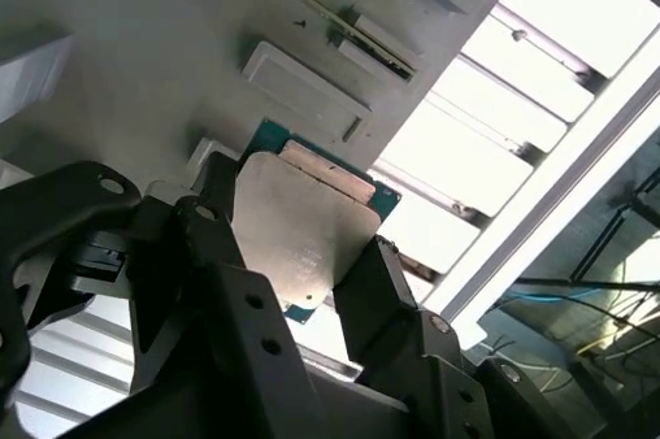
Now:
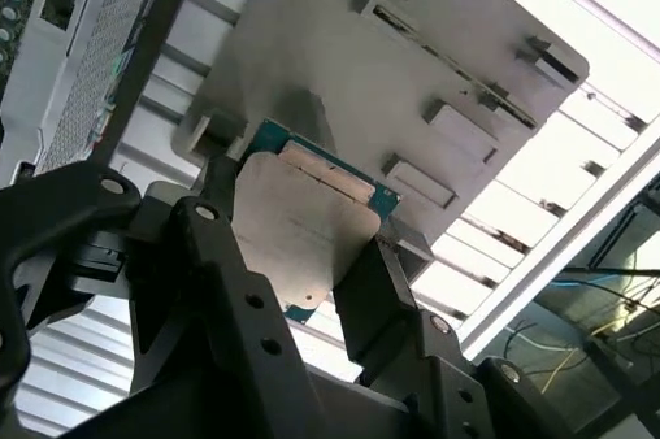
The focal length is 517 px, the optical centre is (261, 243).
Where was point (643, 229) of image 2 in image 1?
[632, 236]
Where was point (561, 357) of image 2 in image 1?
[545, 377]
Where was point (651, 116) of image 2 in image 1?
[614, 67]
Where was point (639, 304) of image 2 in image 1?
[627, 322]
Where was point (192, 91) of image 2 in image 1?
out of view
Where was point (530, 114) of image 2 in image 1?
[406, 58]
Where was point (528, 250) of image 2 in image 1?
[440, 277]
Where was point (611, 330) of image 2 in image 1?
[599, 348]
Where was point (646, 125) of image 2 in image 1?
[607, 81]
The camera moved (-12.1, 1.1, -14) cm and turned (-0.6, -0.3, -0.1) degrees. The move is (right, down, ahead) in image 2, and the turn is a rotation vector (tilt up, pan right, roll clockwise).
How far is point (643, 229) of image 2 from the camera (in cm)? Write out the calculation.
In image 1: (632, 236)
Lens distortion: small
Without the rotation = (632, 236) rotated by (0.6, 0.3, 0.1) degrees = (636, 231)
Parallax in x = 636 - 643 = -7 px, too small to triangulate
Depth by eye ≈ 133.1 cm
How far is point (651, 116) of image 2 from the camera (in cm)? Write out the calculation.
In image 1: (614, 67)
Lens distortion: small
Without the rotation = (614, 67) rotated by (0.6, 0.3, 0.1) degrees = (620, 61)
Parallax in y = 61 - 116 = -55 px
Pixels from centre = 61 - 243 = -182 px
Depth = (focal length × move down - pixels from centre × move ahead) / parallax = (517 × 1.1 - (-182) × (-14)) / (-55) = (568.7 - 2548) / (-55) = -1979.3 / (-55) = 36.0 cm
